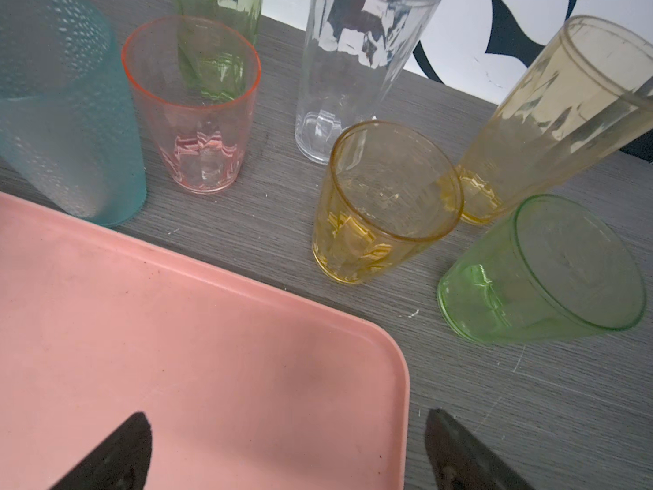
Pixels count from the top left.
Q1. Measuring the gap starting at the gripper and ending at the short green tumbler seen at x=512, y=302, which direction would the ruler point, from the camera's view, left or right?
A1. right

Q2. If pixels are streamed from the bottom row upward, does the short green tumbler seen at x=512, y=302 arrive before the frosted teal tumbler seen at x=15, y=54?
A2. yes

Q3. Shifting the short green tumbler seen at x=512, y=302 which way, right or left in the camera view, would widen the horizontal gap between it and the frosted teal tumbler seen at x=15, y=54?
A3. right

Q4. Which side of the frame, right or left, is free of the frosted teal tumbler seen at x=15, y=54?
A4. right

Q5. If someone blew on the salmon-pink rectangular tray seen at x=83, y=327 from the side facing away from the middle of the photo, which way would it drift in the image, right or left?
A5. right

